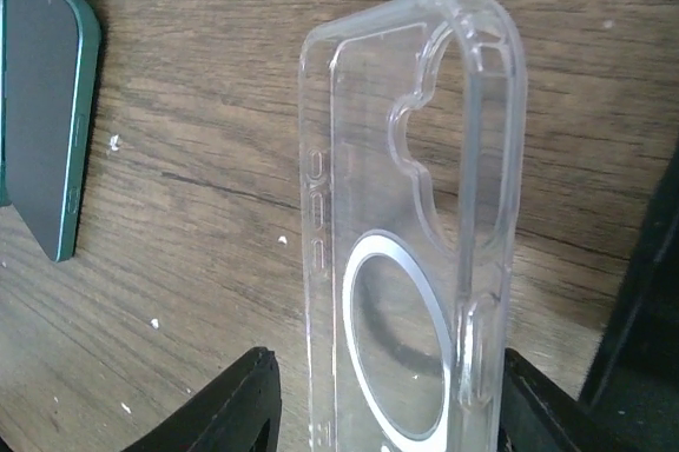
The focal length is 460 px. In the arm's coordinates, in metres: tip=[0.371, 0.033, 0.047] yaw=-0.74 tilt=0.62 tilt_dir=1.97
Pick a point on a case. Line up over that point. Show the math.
Case: at (407, 303)
Going straight down, the gripper lands at: (440, 326)
Gap right in the picture ≈ -0.011 m
Gap up in the picture ≈ 0.003 m
Picture right, in the arm's axes = (cos(yaw), sin(yaw)) = (cos(-0.74), sin(-0.74)) = (0.738, -0.674)
Picture up, in the arm's axes = (-sin(yaw), cos(yaw)) = (0.674, 0.738)
Move = gap right × picture right + gap up × picture up = -0.011 × (0.738, -0.674) + 0.003 × (0.674, 0.738) = (-0.006, 0.010) m
New position = tip + move = (0.371, 0.033) + (-0.006, 0.010) = (0.365, 0.043) m
Distance to move = √((-0.006)² + 0.010²) = 0.012 m
Lined up already (within 0.02 m)? 0.012 < 0.02, so yes
